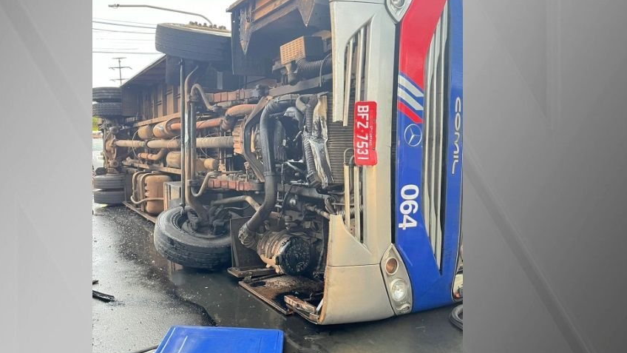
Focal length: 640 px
Question: The rubber hose at pixel (268, 172) — how wide is it in reality?
Answer: Approximately 0.09 meters.

Question: Can u tell how long the red license plate is
Answer: around 0.38 meters

Question: Could you estimate how far the red license plate is from the camera?
Answer: 3.81 meters or so.

